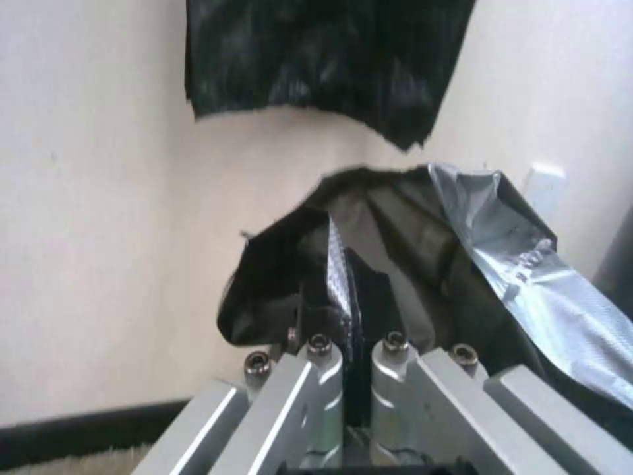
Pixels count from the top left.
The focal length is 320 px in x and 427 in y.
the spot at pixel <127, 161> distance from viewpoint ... 0.32 metres.
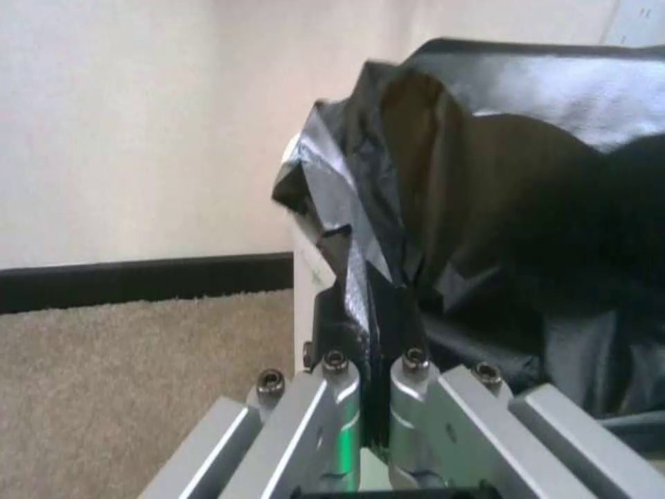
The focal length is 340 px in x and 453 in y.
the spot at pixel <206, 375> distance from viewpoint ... 0.42 metres.
